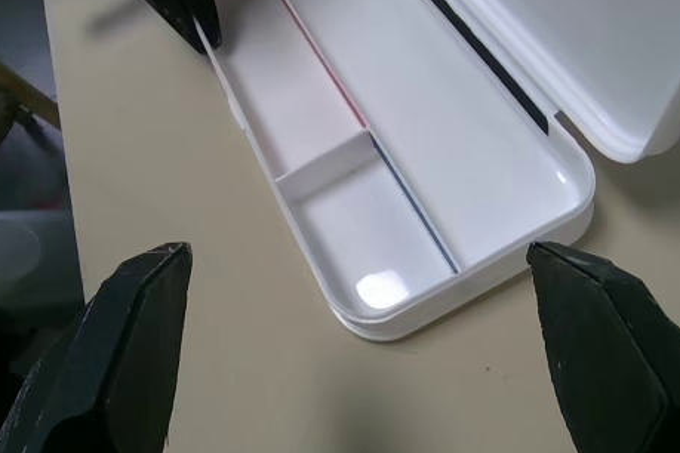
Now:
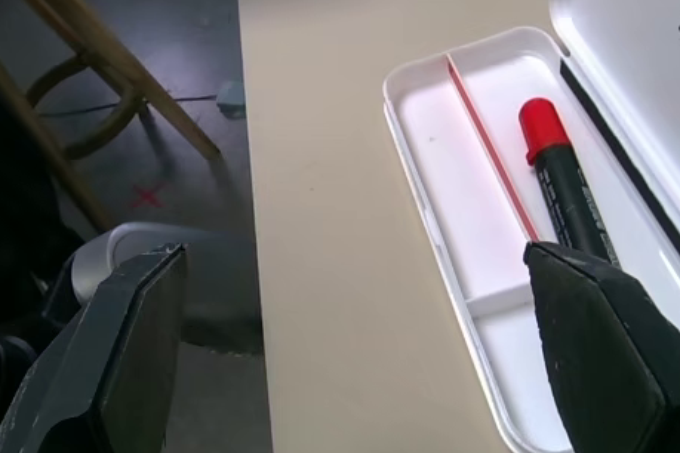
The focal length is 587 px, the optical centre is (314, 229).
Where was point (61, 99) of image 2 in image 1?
out of view
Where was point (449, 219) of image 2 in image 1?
[259, 101]
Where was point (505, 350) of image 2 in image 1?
[331, 228]
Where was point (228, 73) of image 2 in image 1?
hidden
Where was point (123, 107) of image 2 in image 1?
out of view
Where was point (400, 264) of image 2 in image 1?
[212, 161]
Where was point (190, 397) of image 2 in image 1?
hidden
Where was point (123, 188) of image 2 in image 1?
[23, 205]
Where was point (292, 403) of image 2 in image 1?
hidden
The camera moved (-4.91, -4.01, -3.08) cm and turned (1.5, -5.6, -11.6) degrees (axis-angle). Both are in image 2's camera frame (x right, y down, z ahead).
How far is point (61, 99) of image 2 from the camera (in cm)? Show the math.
Match in image 1: out of view, so can't triangulate
Depth ≈ 163.8 cm
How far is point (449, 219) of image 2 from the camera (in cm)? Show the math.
Match in image 1: (259, 101)
Lens distortion: small
Corrected for the turn = (259, 101) rotated by (-1.5, 5.6, 11.6) degrees = (341, 115)
Disparity in x = 341 - 449 = -108 px
Pixels from centre = 341 - 314 = 27 px
Depth = (focal length × move right - pixels from centre × move ahead) / disparity = (587 × (-4.91) - 27 × (-3.08)) / (-108) = (-2882.17 - (-83.16)) / (-108) = -2799.01 / (-108) = 25.9 cm
